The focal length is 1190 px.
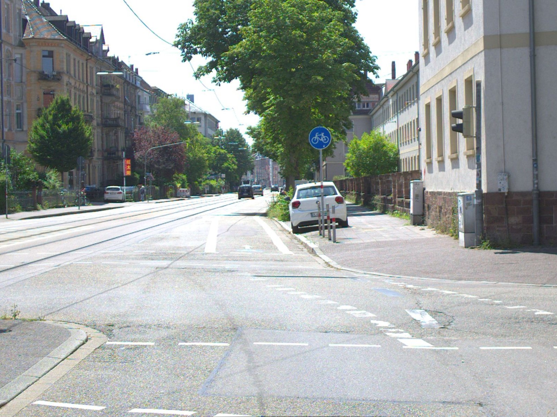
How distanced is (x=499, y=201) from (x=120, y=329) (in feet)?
41.2

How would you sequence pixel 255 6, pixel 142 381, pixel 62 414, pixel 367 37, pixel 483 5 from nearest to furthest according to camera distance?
pixel 62 414 < pixel 142 381 < pixel 483 5 < pixel 255 6 < pixel 367 37

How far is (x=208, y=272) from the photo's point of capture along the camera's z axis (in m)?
20.2

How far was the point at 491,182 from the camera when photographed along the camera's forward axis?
23.4 metres

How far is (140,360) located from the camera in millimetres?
10294

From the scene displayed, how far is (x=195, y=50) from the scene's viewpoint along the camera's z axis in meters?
60.9

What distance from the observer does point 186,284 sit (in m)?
17.8

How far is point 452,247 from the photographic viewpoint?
2450cm

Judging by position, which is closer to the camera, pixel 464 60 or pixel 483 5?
pixel 483 5

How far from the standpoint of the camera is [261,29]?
5274cm

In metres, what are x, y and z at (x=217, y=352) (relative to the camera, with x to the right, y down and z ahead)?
(-0.55, 1.30, 10.81)

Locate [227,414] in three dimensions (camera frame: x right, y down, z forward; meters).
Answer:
(-0.34, 1.36, 7.95)

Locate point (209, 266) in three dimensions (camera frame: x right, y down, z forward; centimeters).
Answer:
(-125, 106, 2183)

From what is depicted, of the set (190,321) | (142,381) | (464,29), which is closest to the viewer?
(142,381)

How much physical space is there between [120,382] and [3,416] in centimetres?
159

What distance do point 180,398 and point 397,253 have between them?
15.9m

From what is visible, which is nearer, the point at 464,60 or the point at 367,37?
the point at 464,60

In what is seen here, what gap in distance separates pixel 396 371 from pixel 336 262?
555 inches

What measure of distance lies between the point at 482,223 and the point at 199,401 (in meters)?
15.9

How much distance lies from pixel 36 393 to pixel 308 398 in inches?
77.8

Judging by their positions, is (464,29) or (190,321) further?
(464,29)

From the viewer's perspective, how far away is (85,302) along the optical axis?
1488 centimetres

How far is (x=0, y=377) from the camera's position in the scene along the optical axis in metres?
9.24
